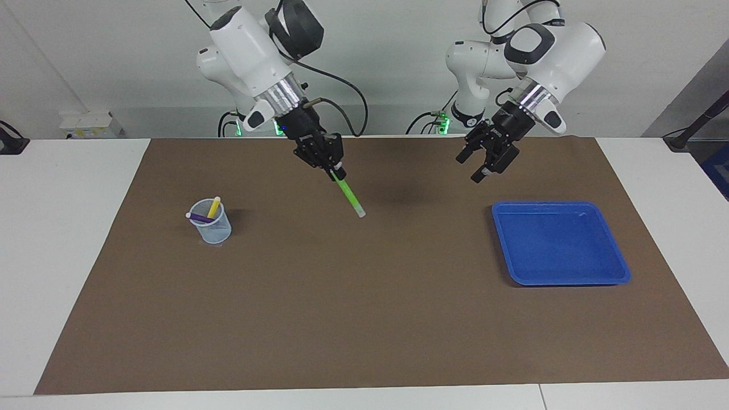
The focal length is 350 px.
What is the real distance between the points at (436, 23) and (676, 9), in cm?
106.7
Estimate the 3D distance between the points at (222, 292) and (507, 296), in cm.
73.8
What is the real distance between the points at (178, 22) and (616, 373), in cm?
194.8
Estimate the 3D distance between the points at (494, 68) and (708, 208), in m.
0.81
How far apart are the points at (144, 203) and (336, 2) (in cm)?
109.5
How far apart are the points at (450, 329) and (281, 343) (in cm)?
41.3
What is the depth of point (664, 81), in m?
1.87
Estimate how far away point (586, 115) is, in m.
2.04
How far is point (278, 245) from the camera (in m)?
0.99
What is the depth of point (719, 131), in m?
2.43
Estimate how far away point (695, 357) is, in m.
0.83
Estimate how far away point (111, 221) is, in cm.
102.0
